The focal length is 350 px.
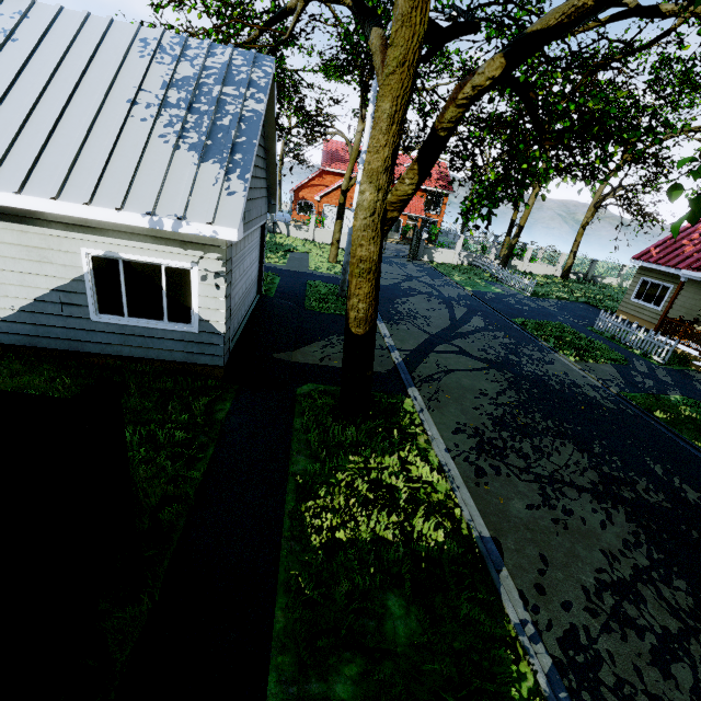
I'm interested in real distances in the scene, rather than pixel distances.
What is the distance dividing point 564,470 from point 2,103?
1224cm

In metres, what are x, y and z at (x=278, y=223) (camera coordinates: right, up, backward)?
(-5.85, 10.31, -28.58)

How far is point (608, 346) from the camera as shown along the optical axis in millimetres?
14461

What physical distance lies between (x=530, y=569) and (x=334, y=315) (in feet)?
31.8

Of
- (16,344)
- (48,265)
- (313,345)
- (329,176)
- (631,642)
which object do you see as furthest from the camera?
(329,176)

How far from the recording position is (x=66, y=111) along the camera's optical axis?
6.20m

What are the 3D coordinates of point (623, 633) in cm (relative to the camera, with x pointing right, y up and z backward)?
(333, -345, -427)

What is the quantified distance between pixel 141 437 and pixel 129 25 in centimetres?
842

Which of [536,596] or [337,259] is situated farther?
[337,259]

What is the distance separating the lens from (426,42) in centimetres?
491

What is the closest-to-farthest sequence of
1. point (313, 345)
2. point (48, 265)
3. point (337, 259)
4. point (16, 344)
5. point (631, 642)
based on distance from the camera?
point (631, 642)
point (48, 265)
point (16, 344)
point (313, 345)
point (337, 259)

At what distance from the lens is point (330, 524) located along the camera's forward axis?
4.88m

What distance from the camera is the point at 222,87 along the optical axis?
7129 millimetres

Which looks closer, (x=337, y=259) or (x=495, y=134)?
(x=495, y=134)

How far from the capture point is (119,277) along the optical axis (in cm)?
661

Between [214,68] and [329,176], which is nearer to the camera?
[214,68]

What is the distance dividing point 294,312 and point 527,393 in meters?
7.79

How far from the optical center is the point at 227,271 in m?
6.73

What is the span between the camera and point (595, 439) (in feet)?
27.1

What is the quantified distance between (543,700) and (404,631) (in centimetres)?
147

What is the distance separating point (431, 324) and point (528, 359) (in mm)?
3801

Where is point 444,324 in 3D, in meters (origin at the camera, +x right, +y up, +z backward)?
(3.88, 1.07, -14.53)

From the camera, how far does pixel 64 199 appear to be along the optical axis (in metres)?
5.56
